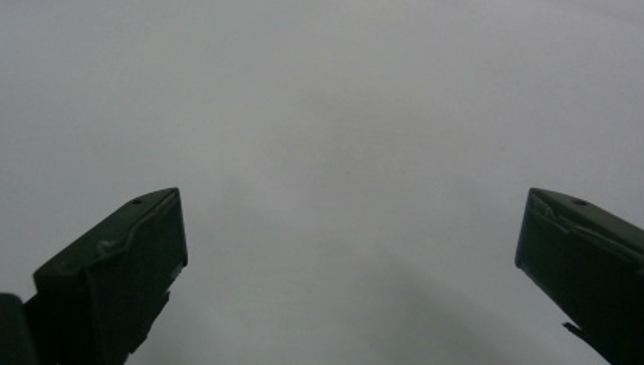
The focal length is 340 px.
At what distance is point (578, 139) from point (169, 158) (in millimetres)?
201

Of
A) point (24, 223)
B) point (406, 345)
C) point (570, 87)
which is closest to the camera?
point (406, 345)

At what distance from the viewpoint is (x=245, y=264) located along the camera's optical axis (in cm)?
14.3

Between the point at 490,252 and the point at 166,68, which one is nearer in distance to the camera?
the point at 490,252

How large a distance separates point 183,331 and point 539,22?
254mm

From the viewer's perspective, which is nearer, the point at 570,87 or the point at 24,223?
the point at 24,223

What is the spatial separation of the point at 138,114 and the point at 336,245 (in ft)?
0.417

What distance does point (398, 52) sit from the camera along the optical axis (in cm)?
19.8

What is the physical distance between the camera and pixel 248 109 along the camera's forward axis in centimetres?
18.1

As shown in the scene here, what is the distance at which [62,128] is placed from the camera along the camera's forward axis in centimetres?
17.8

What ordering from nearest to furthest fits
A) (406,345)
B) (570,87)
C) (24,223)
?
(406,345), (24,223), (570,87)

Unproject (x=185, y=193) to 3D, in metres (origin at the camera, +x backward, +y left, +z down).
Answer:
(-0.159, 0.063, 0.005)

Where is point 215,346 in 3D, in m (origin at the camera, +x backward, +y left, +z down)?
(-0.128, 0.040, 0.062)

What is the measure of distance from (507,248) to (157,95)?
0.191 metres

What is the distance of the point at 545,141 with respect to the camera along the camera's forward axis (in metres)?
0.169

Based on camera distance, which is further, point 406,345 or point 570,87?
point 570,87

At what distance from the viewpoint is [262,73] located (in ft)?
0.634

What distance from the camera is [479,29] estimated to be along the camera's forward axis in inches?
8.13

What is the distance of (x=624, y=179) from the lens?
6.19 inches

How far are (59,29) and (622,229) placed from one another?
0.294 meters

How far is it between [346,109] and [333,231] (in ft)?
0.218

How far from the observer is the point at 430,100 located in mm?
182

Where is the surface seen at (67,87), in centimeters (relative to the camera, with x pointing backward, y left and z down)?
(-19.3, 14.6, -5.4)
